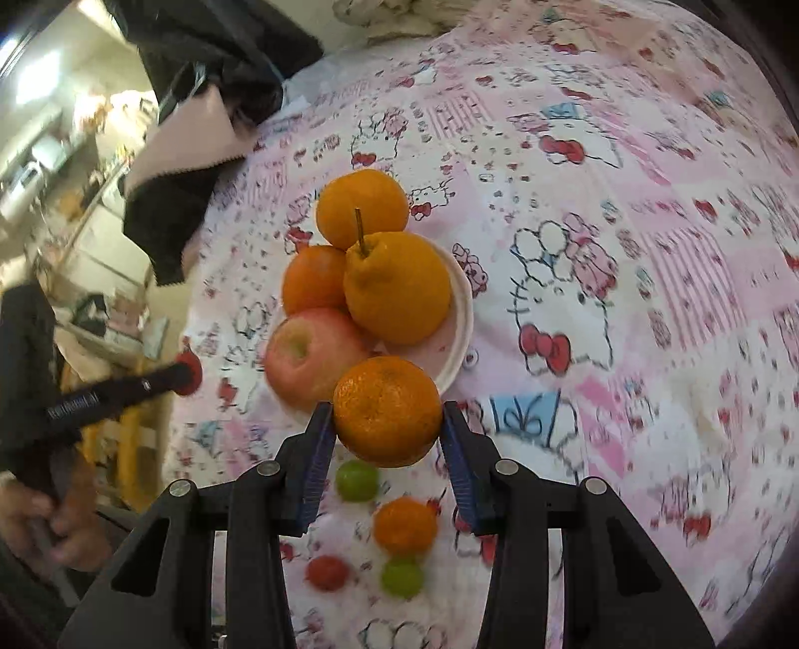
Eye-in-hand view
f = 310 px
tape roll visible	Nope.
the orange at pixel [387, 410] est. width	0.039 meters.
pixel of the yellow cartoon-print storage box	Not visible.
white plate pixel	[462, 320]
